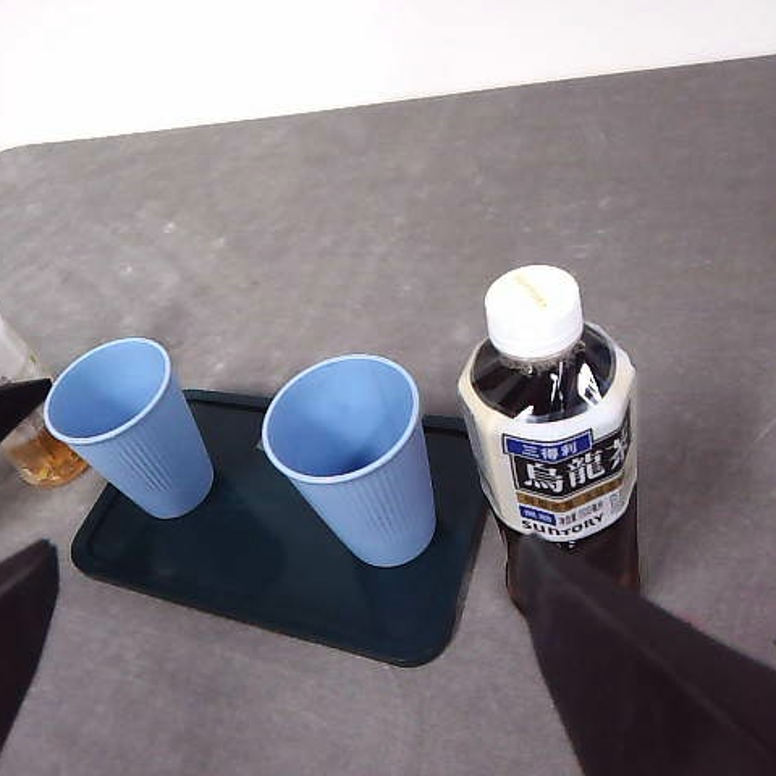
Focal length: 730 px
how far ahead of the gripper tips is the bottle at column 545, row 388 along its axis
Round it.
~13 centimetres.

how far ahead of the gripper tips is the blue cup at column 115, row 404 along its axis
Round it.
~34 centimetres.

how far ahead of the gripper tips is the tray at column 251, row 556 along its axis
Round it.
~28 centimetres.

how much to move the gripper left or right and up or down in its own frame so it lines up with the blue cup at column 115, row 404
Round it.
Left by 11 centimetres / down by 11 centimetres.

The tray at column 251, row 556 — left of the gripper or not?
Yes.

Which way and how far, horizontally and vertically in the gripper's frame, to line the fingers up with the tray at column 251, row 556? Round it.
Left by 2 centimetres / down by 19 centimetres.

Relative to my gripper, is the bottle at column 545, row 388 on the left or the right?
Right.

